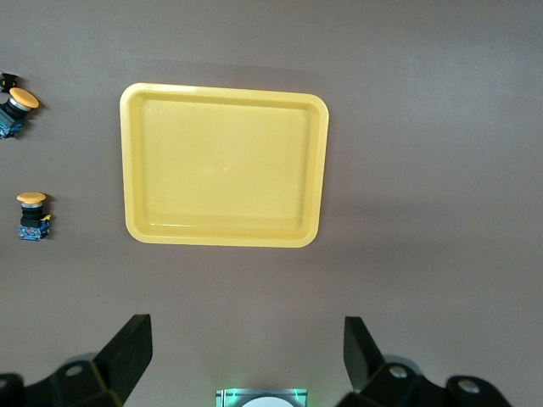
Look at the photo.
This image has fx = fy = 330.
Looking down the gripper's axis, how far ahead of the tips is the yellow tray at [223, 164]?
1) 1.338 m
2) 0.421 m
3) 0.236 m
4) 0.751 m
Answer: 2
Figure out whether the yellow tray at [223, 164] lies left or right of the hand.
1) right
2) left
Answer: 2
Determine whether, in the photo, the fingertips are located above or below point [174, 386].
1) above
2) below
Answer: 1
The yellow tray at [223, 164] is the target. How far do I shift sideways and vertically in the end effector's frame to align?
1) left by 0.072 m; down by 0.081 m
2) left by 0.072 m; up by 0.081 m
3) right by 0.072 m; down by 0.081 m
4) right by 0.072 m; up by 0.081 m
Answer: 2
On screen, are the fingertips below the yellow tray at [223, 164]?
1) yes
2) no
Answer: 1
